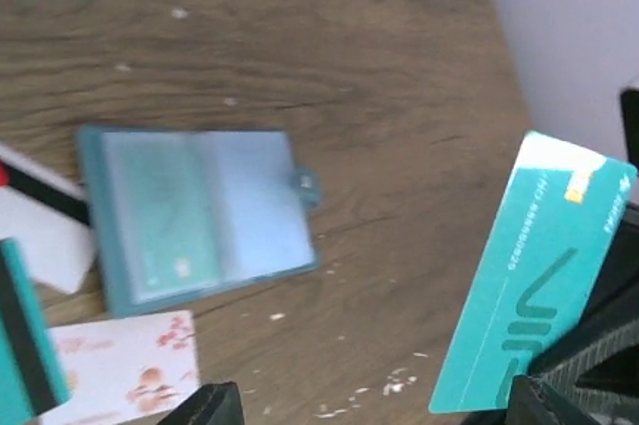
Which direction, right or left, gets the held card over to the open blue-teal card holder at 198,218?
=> Left
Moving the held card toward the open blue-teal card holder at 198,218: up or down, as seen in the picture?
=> Up
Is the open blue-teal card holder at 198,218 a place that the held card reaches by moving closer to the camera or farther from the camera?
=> Farther
